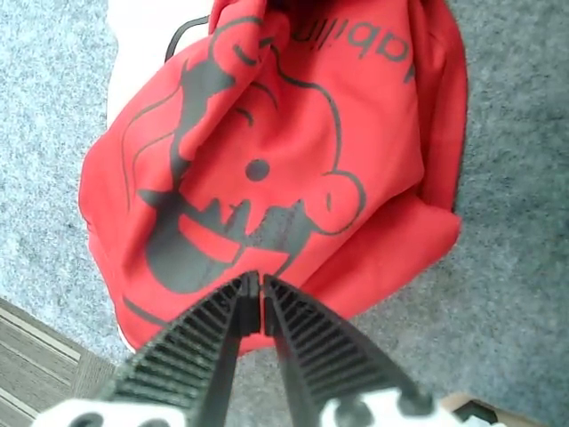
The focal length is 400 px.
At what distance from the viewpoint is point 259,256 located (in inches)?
6.46

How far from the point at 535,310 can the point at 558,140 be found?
0.289 feet

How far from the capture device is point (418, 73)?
7.69 inches

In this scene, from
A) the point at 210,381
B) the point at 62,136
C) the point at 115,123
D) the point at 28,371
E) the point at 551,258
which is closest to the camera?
the point at 210,381

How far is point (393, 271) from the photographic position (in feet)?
0.586

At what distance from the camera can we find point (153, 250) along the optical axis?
0.562 feet

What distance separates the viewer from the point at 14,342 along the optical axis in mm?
1150

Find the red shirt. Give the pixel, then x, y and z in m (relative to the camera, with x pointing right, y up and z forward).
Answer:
[268, 124], at (-0.006, 0.037, 0.165)

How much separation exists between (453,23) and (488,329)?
16.1cm

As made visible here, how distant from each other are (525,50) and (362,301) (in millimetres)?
153

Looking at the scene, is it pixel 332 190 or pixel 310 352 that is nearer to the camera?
pixel 310 352

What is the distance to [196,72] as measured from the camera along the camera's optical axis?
0.500 ft

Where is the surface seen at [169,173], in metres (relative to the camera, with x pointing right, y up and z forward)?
(-0.044, 0.016, 0.156)

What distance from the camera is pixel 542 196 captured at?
0.206 metres

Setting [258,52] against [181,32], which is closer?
[258,52]

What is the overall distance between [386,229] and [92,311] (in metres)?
0.218

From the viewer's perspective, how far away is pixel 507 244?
21.1 centimetres

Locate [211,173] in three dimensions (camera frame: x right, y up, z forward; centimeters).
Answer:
(-3.0, 1.7, 16.9)
